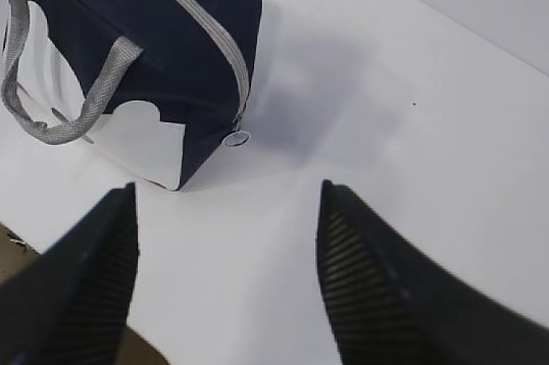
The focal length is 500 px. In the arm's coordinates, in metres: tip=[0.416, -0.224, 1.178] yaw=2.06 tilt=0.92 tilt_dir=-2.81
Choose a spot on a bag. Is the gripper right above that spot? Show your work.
Bag: at (133, 28)
Going straight down, the gripper lands at: (136, 330)
Offset right in the picture ≈ -0.026 m
Offset up in the picture ≈ 0.179 m
Picture right, in the arm's axes = (cos(yaw), sin(yaw)) = (cos(2.06), sin(2.06)) = (-0.470, 0.883)
Picture up, in the arm's axes = (-sin(yaw), cos(yaw)) = (-0.883, -0.470)
Move = offset right × picture right + offset up × picture up = -0.026 × (-0.470, 0.883) + 0.179 × (-0.883, -0.470) = (-0.146, -0.107) m
Target = tip + move = (0.416, -0.224) + (-0.146, -0.107) = (0.270, -0.331) m
Length of the move = √((-0.146)² + (-0.107)²) = 0.181 m
Lined up (within 0.02 m)? 0.181 ≥ 0.02, so no
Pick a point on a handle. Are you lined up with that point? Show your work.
Handle: at (123, 52)
Going straight down, the gripper lands at: (136, 330)
Offset right in the picture ≈ -0.031 m
Offset up in the picture ≈ 0.163 m
Picture right, in the arm's axes = (cos(yaw), sin(yaw)) = (cos(2.06), sin(2.06)) = (-0.470, 0.883)
Picture up, in the arm's axes = (-sin(yaw), cos(yaw)) = (-0.883, -0.470)
Move = offset right × picture right + offset up × picture up = -0.031 × (-0.470, 0.883) + 0.163 × (-0.883, -0.470) = (-0.129, -0.104) m
Target = tip + move = (0.416, -0.224) + (-0.129, -0.104) = (0.287, -0.328) m
Length of the move = √((-0.129)² + (-0.104)²) = 0.166 m
Lined up (within 0.02 m)? 0.166 ≥ 0.02, so no
